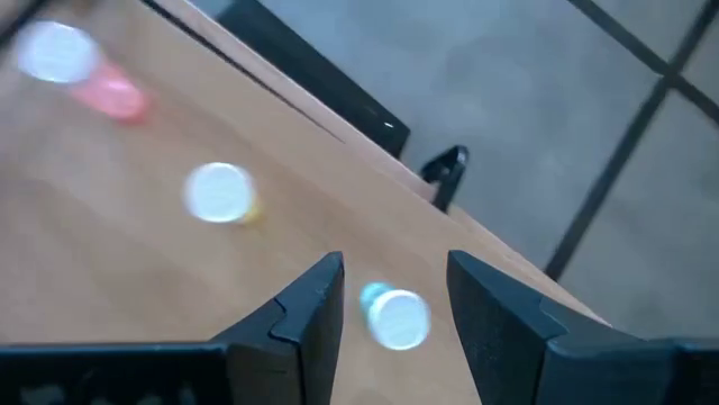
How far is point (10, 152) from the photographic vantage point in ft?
0.658

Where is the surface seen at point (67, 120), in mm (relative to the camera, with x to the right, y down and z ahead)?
(-173, -48, 208)

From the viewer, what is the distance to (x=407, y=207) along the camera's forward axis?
24.4cm

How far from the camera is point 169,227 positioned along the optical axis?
0.213 meters

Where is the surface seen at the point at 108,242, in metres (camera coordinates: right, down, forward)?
(-0.148, 0.022, 0.205)

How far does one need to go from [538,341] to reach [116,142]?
0.240 m

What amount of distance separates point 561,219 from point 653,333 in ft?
1.837

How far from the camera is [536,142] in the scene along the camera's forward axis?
1338 millimetres

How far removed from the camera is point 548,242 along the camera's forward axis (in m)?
1.304

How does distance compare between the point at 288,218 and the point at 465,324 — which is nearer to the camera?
the point at 465,324

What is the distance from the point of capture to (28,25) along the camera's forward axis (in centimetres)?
20.9

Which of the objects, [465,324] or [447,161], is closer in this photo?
[465,324]

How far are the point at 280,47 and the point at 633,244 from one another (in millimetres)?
1429

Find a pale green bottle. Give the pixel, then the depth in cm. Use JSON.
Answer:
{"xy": [396, 317], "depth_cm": 16.5}

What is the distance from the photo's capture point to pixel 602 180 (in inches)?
54.12

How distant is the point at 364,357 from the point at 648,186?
1.633 metres

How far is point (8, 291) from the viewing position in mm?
193

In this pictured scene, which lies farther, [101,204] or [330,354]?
[101,204]
